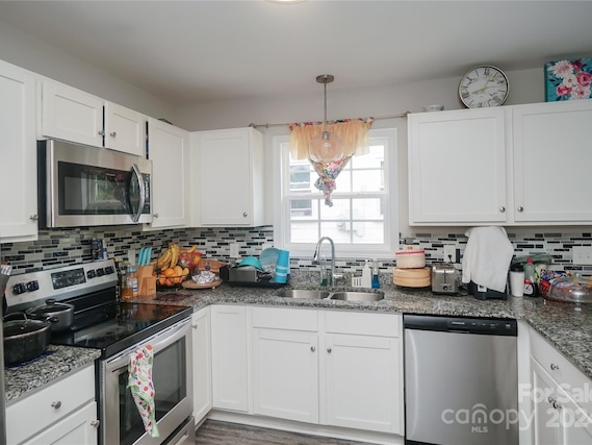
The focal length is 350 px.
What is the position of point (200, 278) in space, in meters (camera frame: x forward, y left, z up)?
(2.67, 0.74, -0.43)

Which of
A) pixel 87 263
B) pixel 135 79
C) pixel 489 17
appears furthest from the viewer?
pixel 135 79

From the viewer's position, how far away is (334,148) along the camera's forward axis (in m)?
2.39

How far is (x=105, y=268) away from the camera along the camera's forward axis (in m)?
2.25

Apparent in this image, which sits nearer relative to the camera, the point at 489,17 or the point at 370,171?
the point at 489,17

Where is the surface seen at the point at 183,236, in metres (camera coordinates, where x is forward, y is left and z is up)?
(3.21, 1.04, -0.12)

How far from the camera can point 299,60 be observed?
2.29 meters

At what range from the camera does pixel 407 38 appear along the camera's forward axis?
2.02 m

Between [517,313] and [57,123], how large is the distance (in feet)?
8.56

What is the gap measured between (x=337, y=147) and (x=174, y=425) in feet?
6.50

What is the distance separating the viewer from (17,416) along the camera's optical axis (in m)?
1.17

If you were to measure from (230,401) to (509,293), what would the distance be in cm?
202

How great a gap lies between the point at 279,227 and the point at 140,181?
1.25 meters

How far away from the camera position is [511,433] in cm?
197

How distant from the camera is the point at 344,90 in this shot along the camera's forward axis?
2.82 m

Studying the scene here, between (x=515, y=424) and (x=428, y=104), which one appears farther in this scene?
(x=428, y=104)

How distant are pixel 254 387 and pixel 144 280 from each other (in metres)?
1.07

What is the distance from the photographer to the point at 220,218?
9.33 ft

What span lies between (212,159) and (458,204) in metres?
1.88

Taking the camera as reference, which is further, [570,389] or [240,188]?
[240,188]

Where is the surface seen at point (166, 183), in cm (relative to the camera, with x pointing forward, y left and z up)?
(255, 95, 28)

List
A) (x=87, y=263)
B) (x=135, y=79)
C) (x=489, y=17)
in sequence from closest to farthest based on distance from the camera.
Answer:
(x=489, y=17)
(x=87, y=263)
(x=135, y=79)

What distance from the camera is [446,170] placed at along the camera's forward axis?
7.78 ft
